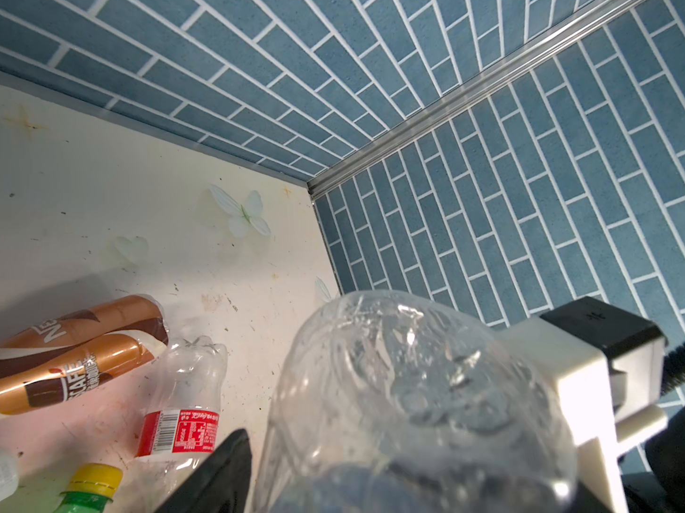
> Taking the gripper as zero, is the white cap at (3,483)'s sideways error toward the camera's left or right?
left
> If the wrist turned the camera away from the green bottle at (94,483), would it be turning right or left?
right
